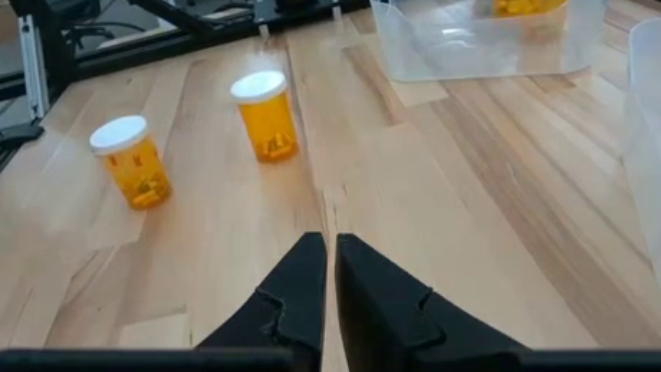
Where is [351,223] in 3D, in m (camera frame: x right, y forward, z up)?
(0.013, 0.321, -0.025)

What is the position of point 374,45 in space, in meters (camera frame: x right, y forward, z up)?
(0.052, 0.559, 0.169)

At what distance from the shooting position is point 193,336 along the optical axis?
0.268 m

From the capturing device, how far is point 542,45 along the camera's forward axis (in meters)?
0.415

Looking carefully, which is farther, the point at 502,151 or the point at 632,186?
the point at 502,151

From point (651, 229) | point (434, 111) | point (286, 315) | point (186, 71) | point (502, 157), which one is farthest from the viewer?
point (186, 71)

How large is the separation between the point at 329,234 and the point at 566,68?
10.69 inches

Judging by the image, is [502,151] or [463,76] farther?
[463,76]

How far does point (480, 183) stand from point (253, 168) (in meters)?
0.182

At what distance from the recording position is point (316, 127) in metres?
0.432

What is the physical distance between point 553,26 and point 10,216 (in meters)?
0.508

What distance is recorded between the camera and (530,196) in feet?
1.027

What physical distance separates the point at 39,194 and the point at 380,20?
36.9 cm

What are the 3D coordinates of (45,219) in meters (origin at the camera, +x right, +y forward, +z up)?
(-0.252, 0.392, -0.029)

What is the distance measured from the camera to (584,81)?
410 millimetres

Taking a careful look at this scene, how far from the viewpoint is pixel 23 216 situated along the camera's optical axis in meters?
0.401

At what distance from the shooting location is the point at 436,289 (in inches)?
10.50

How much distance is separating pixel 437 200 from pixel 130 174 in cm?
23.2

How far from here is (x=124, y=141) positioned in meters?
0.337

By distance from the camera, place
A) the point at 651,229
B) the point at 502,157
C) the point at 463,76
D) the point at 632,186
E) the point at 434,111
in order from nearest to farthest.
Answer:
the point at 651,229 < the point at 632,186 < the point at 502,157 < the point at 434,111 < the point at 463,76

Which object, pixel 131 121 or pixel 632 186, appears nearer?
pixel 632 186

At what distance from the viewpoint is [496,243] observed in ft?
0.939

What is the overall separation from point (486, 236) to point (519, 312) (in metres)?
0.056
